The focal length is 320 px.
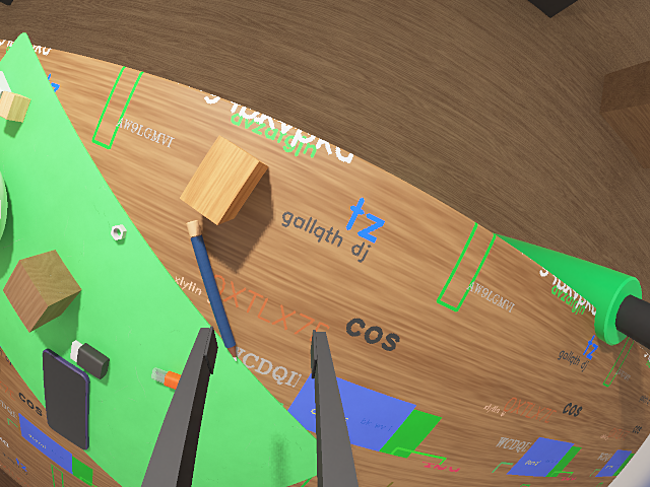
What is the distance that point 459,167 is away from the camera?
1155 mm

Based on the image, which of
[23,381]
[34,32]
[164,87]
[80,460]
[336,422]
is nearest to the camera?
[336,422]

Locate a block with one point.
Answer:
(223, 182)

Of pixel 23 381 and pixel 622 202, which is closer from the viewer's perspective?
pixel 23 381

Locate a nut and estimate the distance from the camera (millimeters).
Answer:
(115,233), 244 millimeters

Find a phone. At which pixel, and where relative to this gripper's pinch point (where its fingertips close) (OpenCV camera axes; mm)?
(66,399), offset (-292, 160, 143)

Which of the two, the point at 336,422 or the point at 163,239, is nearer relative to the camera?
the point at 336,422

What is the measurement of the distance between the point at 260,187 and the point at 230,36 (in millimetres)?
1134

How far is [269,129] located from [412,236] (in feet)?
0.485

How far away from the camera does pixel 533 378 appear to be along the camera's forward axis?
29.9 cm

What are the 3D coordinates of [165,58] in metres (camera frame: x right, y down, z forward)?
(-0.627, -0.762, 1.020)

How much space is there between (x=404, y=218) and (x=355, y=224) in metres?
0.042

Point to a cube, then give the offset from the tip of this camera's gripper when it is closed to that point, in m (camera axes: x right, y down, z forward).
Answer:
(41, 289), offset (-0.230, 0.003, 0.077)

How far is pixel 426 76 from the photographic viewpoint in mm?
1089

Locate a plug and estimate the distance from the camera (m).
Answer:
(166,377), 0.260 m

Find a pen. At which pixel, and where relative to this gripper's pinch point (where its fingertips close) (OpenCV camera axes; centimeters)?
[211,286], offset (-6.8, -0.4, 12.4)

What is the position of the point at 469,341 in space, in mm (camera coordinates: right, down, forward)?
(145, 95, 283)

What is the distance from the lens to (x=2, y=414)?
0.287 meters

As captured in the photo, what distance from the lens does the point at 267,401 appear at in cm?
28.2

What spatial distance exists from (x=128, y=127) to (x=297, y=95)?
37.73 inches

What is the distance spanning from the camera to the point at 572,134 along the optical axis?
3.772 feet

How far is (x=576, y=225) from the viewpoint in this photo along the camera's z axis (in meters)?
1.224

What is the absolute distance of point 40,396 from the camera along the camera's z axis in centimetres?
27.7
